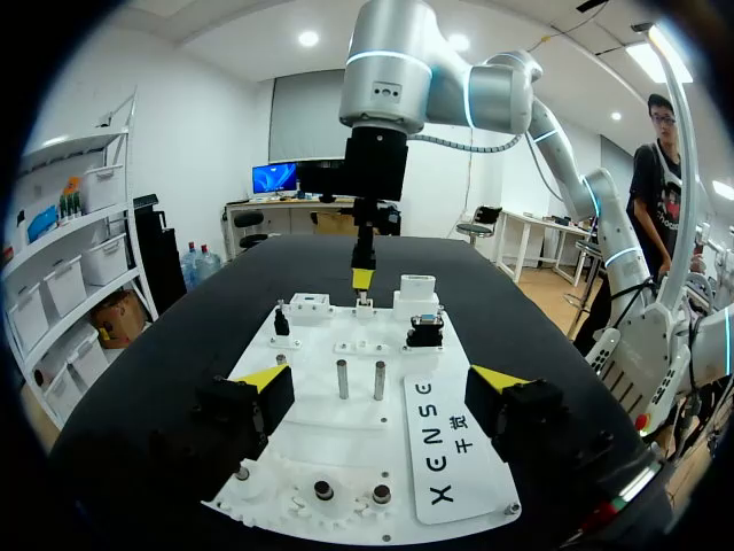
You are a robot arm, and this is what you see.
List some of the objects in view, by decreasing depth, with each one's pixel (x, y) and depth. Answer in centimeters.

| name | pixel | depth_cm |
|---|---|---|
| computer monitor | [281, 177] | 267.1 |
| black office chair | [482, 225] | 223.1 |
| black office chair | [254, 218] | 205.1 |
| white connector block | [415, 296] | 31.6 |
| black cable connector | [281, 325] | 24.9 |
| metal peg | [380, 366] | 17.6 |
| metal peg | [342, 365] | 17.5 |

